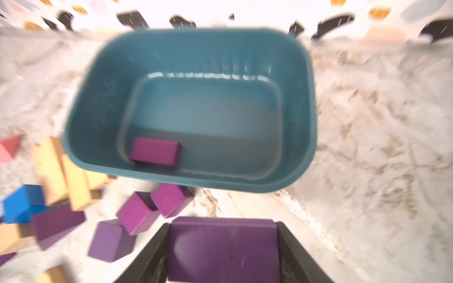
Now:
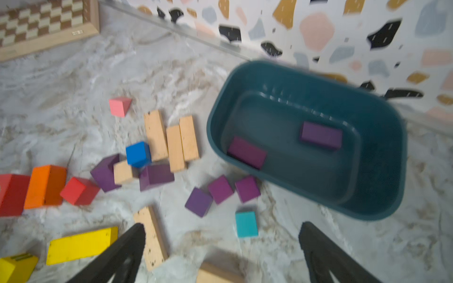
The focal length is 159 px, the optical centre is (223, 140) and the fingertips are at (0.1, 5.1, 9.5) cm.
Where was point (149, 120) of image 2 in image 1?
[40, 153]
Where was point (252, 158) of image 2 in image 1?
[162, 157]
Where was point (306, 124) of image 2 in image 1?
[221, 93]
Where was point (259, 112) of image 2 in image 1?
[165, 97]
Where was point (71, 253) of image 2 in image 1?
out of view
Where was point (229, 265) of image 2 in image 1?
out of view
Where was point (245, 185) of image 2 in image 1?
[163, 196]
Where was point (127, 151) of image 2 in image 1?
[5, 205]
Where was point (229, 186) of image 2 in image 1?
[145, 203]
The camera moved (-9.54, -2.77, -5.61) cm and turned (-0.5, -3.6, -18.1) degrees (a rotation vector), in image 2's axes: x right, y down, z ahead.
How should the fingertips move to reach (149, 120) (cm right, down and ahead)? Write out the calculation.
In image 1: (40, 153)
Lens distortion: small
With the camera's turn undone = (40, 153) rotated by (0.5, 3.6, 18.1) degrees = (66, 99)
Parallax in x = 66 - 149 = -83 px
Pixels from centre = 66 - 223 = -157 px
Depth = (focal length * move right - pixels from centre * move ahead) / parallax = (159 * (-9.54) - (-157) * (-5.61)) / (-83) = (-1516.86 - 880.77) / (-83) = -2397.63 / (-83) = 28.9 cm
Right of the camera ≈ -13.4 cm
Down from the camera ≈ -3.4 cm
Offset = (right, down, depth) - fingertips = (-13.4, -3.4, 28.9) - (0.1, 5.1, 9.5) = (-13.5, -8.5, 19.4) cm
Between the fingers? no
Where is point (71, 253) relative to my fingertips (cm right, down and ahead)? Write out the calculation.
In image 1: out of view, so can't triangulate
Estimated depth ≈ 22.3 cm
Right of the camera ≈ -21.3 cm
Down from the camera ≈ 14.9 cm
Offset = (right, down, depth) - fingertips = (-21.3, 14.9, 22.3) - (0.1, 5.1, 9.5) = (-21.4, 9.8, 12.8) cm
Between the fingers? no
